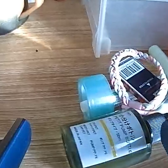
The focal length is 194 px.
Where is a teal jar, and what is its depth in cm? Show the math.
Pixel: (97, 96)
Endpoints: (79, 101), (113, 91)
Size in pixels = sqrt((113 - 79)^2 + (101 - 91)^2) = 35 px
Real size: about 2.7 cm
Distance from the camera = focal length * real size / size in pixels = 194 * 2.7 / 35 = 15.0 cm
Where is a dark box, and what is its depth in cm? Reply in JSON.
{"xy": [138, 83], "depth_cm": 15.6}
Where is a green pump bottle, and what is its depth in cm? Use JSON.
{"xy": [108, 146], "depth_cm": 10.5}
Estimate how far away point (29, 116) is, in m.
0.158
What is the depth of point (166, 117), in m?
0.131
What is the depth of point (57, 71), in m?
0.199
